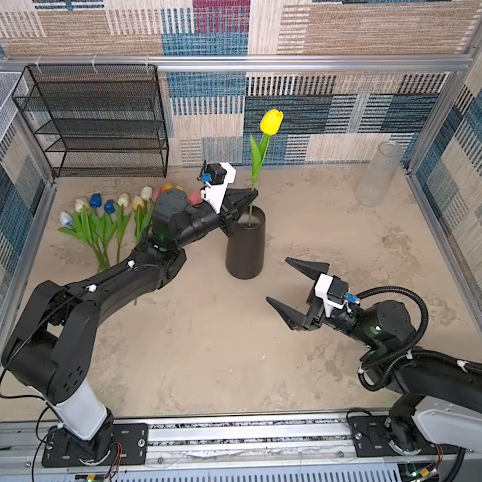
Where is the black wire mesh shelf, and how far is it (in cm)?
(89, 126), 113.9 cm
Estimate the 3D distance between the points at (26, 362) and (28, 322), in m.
0.048
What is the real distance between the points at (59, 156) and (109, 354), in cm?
66.5
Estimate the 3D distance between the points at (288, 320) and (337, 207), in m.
0.541
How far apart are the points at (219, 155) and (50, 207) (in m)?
0.550
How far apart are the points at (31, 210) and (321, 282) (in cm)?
92.4
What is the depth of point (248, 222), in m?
0.844
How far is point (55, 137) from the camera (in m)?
1.159
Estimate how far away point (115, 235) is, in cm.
107.0
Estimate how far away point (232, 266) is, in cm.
99.6
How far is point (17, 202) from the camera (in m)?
1.078
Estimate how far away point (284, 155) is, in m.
1.263
